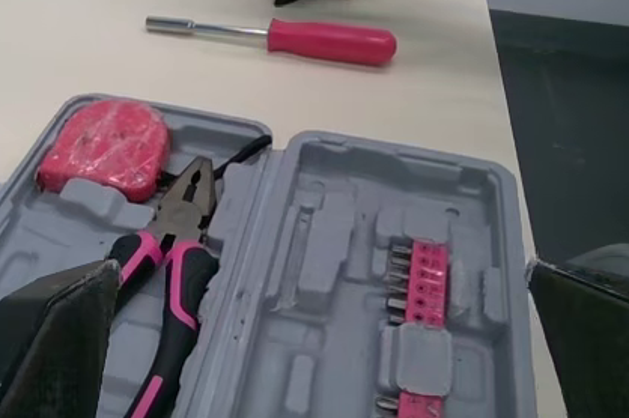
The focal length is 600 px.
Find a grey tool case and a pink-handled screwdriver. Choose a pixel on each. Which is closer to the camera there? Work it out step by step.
Grey tool case: at (288, 370), depth ≈ 23.5 cm
Pink-handled screwdriver: at (330, 41), depth ≈ 39.5 cm
Comparison: 23.5 < 39.5
Closer to the camera: grey tool case
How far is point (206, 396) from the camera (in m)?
0.218
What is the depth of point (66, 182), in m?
0.292
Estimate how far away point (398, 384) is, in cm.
22.5
